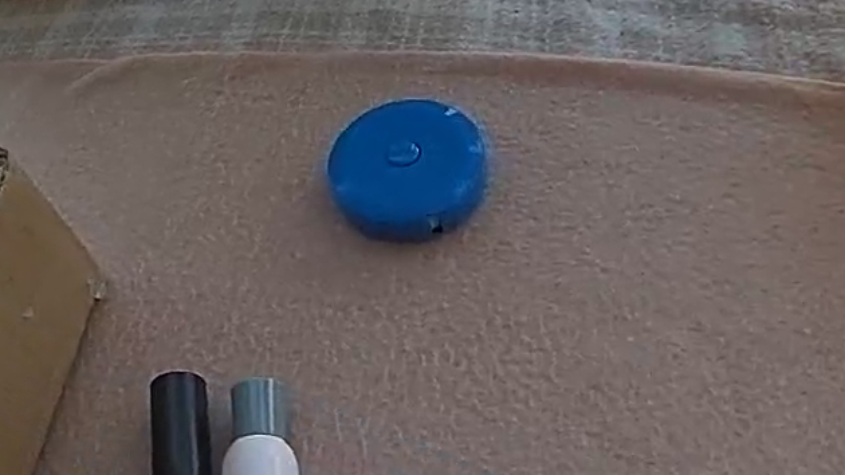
### One statement says the black cylinder at (183, 466) is right of the image centre; another says it is left. Which should be rejected, the first or the second?
the first

### After rotating the image 360 degrees, is the black cylinder at (183, 466) on the left or right of the blue round tape measure?
left

